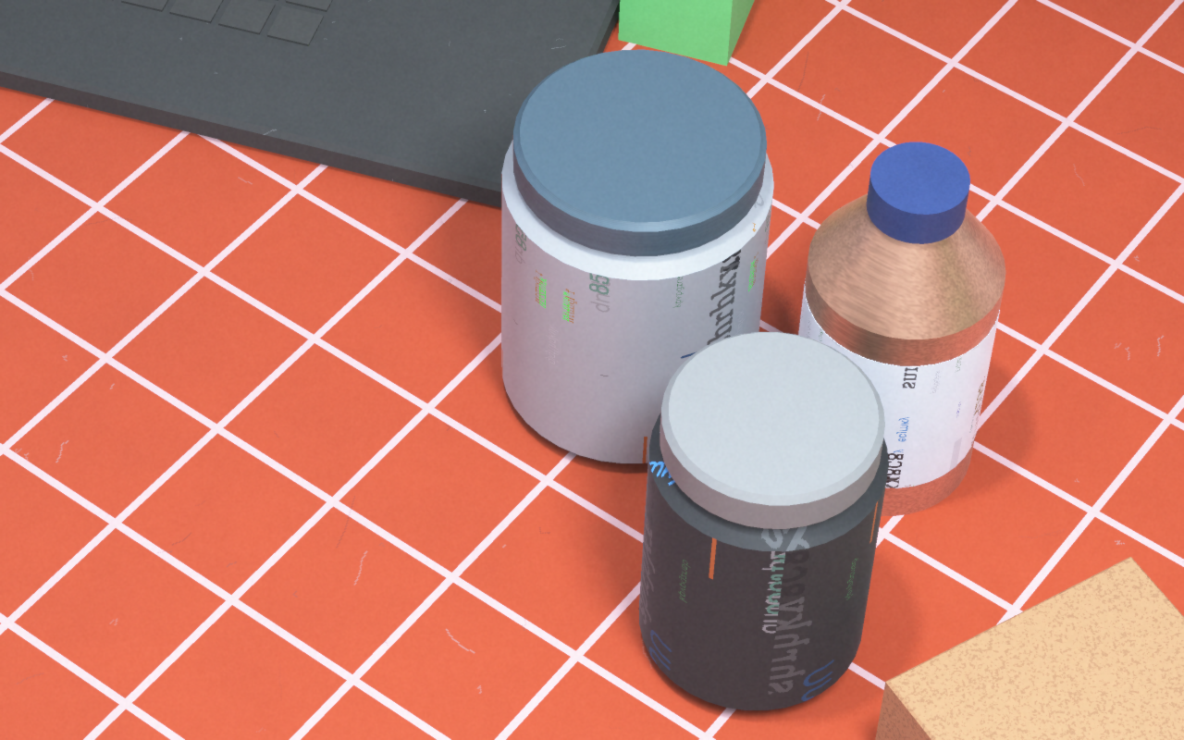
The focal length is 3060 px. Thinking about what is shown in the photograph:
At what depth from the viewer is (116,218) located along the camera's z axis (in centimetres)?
106.9

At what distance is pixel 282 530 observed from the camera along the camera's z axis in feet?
3.225

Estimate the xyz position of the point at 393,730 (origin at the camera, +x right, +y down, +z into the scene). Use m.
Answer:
(-0.061, 0.110, 0.935)

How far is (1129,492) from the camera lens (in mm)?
1002

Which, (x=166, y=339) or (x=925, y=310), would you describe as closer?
(x=925, y=310)

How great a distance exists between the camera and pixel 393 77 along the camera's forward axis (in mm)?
1100

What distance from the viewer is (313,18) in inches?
43.99

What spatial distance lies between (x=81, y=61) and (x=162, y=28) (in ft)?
0.107

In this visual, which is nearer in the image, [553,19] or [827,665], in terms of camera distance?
[827,665]

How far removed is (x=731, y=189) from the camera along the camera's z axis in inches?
36.44

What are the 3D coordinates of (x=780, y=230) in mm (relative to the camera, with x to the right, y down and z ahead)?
(66, -49, 1073)

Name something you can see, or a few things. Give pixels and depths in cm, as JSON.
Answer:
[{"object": "bottle", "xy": [912, 312], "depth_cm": 92.3}]

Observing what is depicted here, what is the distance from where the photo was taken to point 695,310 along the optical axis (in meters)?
0.944

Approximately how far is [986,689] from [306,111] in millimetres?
344

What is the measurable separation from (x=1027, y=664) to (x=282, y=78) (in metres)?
0.364

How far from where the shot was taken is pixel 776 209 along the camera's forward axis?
1.079 metres

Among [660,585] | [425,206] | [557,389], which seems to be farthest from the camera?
[425,206]

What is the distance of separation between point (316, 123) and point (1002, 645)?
1.078 ft
